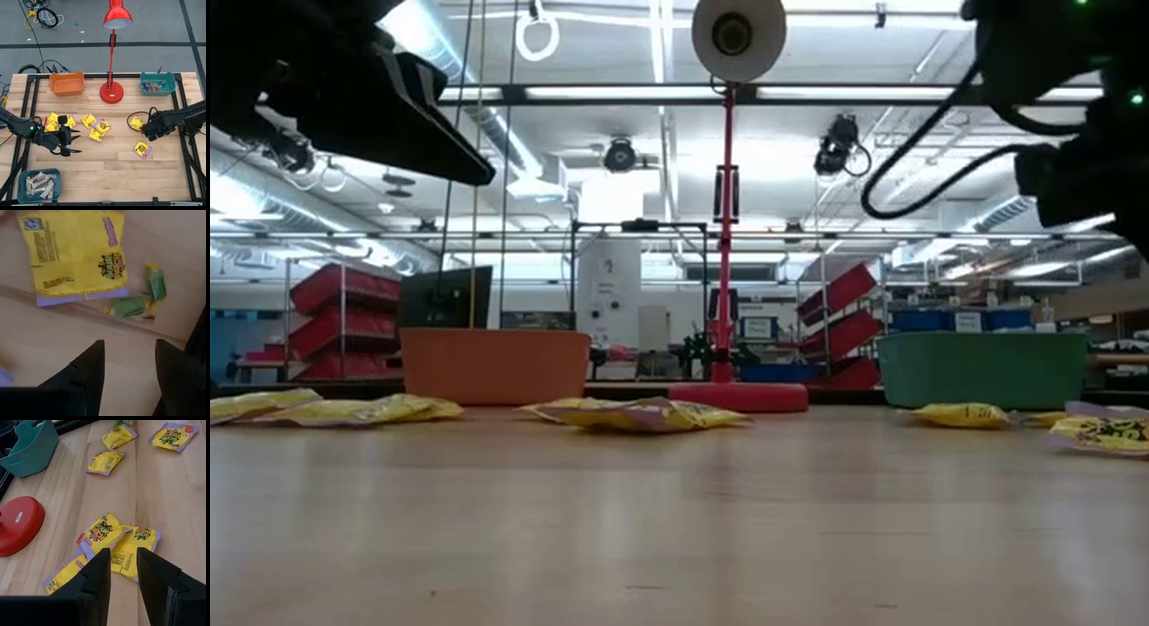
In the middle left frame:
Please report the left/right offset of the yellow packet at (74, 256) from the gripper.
Left 4 cm.
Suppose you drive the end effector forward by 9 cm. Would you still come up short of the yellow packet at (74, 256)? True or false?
False.
